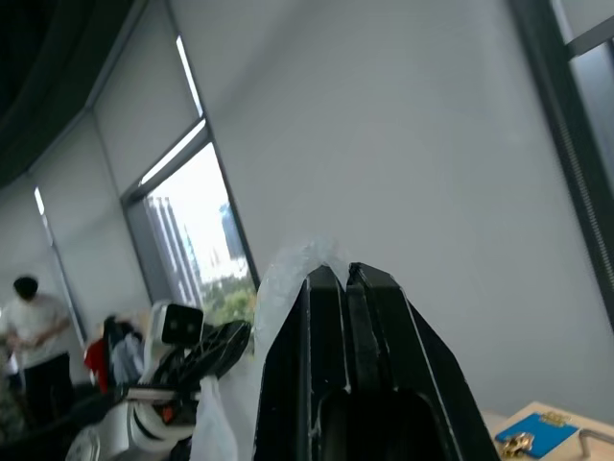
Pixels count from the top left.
1. Compute the depth of the bag at (289, 274) in camera coordinates. Round it.
4 in.
2. Tell me the distance between the camera and point (574, 23). Round it.
26 in.
3. Depth reading at point (576, 203)? Round it.
28 in.
4. Which is farther from the spot the photo was taken from, point (555, 422) or point (587, 193)?
Point (587, 193).
5. What distance separates point (318, 271) from the camera? Round it.
4 in.
6. How far does the camera sit from point (333, 245)? Round it.
4 in.
7. Need depth of point (565, 58) from the camera. Round it.
27 in.
